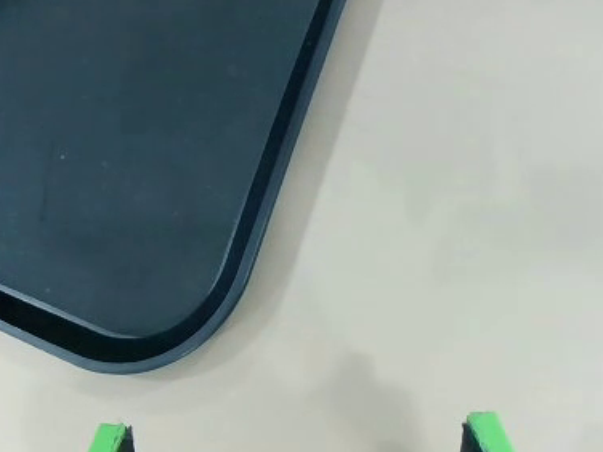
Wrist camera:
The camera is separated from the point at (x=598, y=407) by 0.206 meters.
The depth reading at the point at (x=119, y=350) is 0.228 meters.
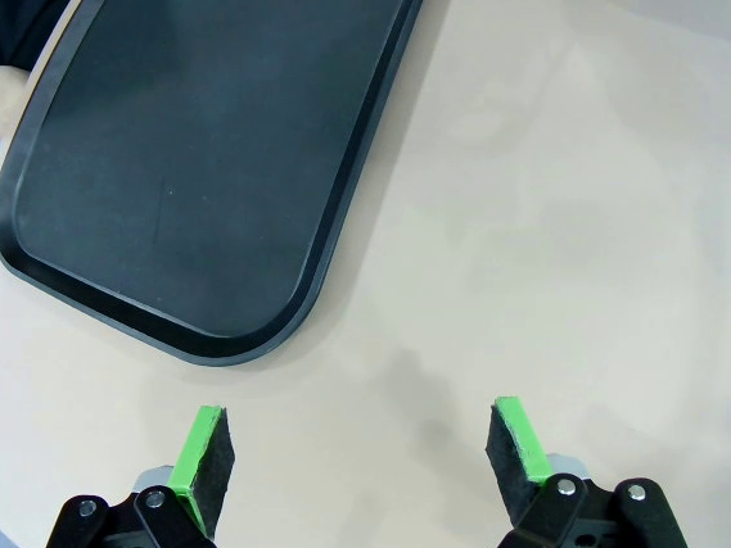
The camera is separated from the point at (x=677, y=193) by 0.215 meters.
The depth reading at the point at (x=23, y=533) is 0.248 meters.
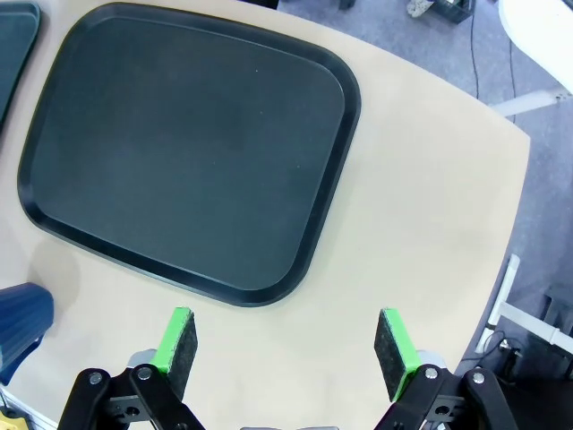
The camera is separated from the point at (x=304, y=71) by 0.304 meters.
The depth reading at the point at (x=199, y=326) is 0.323 meters.
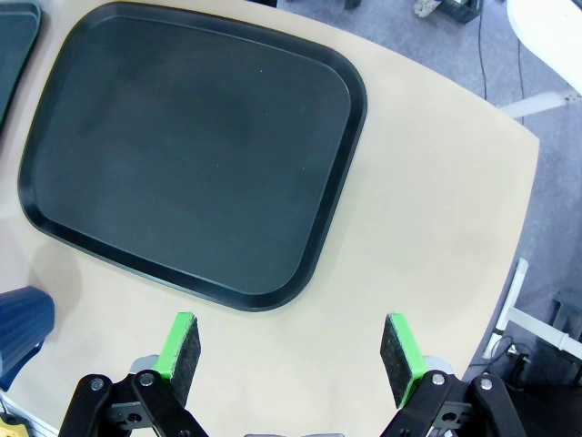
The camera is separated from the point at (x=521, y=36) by 0.323 meters.
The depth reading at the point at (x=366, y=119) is 0.314 meters.
